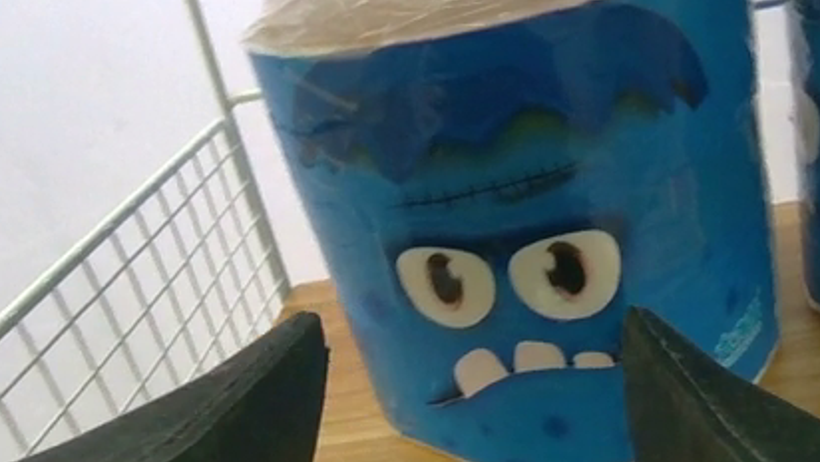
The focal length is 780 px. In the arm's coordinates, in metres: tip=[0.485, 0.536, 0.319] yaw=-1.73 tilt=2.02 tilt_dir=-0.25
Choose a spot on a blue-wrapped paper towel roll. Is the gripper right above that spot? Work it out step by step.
Blue-wrapped paper towel roll: at (516, 124)
Spot straight below the gripper: (469, 330)
Gap right in the picture ~ 0.016 m
Gap up in the picture ~ -0.004 m
Picture right, in the arm's axes = (cos(yaw), sin(yaw)) = (cos(-1.73), sin(-1.73)) = (-0.159, -0.987)
Picture up, in the arm's axes = (-sin(yaw), cos(yaw)) = (0.987, -0.159)
Move = gap right * picture right + gap up * picture up = 0.016 * (-0.159, -0.987) + (-0.004) * (0.987, -0.159) = (-0.006, -0.015) m
New position = tip + move = (0.485, 0.536) + (-0.006, -0.015) = (0.479, 0.521) m
Distance to move = sqrt((-0.006)**2 + (-0.015)**2) = 0.016 m
Lined up (within 0.02 m)? 0.016 < 0.02, so yes
